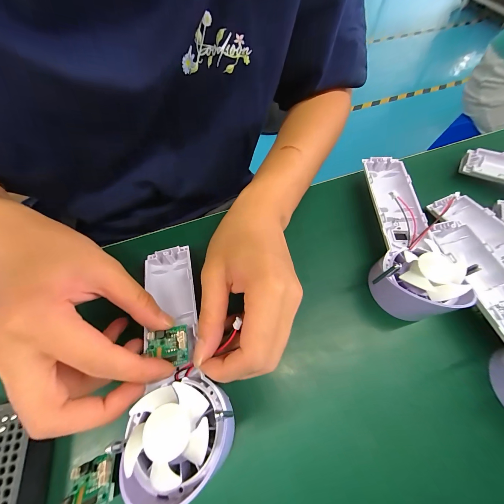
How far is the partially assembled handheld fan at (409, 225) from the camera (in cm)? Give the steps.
Edges: (365, 158), (450, 312)
Real size: about 16.8 cm
Size in pixels = sqrt((450 - 365)^2 + (312 - 158)^2) = 176 px
Focal length: about 240 px
Depth = focal length * real size / size in pixels = 240 * 16.8 / 176 = 22.9 cm
